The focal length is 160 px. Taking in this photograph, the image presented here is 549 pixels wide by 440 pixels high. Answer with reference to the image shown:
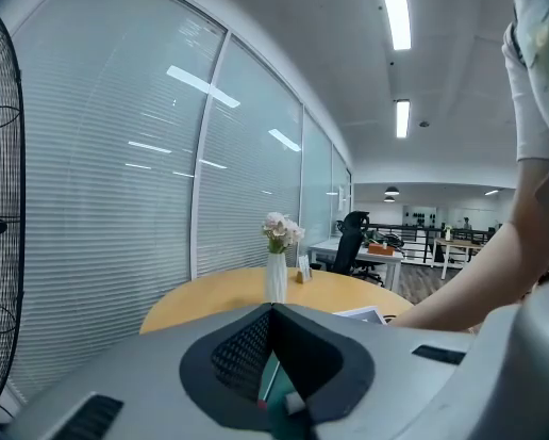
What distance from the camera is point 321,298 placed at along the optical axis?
632 mm

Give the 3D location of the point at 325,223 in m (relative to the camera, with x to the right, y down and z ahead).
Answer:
(0.778, 0.049, 2.404)

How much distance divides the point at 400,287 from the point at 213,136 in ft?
12.094

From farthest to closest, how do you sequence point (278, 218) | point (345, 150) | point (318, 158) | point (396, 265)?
point (345, 150) > point (318, 158) > point (396, 265) > point (278, 218)

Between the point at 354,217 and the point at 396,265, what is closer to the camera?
the point at 354,217

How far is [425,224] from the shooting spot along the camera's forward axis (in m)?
4.026

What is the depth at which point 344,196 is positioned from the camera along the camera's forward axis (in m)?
3.505

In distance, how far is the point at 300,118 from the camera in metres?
1.639

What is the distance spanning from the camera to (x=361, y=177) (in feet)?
13.879

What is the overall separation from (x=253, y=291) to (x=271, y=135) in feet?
3.807

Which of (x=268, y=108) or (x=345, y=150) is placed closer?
(x=268, y=108)

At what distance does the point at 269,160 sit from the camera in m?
1.228

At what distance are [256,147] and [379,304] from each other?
1.176 meters

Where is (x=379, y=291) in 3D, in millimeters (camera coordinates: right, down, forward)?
(518, 354, 673)

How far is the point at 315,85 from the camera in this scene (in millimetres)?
2044

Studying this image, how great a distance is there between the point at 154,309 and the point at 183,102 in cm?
92.0

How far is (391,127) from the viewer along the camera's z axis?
117.34 inches

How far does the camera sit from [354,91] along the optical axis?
229.7cm

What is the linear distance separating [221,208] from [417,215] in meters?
5.844

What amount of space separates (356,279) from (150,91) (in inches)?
56.79

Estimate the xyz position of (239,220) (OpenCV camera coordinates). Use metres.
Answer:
(-0.220, 0.000, 1.006)

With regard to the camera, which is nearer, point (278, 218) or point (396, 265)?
point (278, 218)

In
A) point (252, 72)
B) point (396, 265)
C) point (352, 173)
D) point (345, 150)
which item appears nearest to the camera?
point (252, 72)
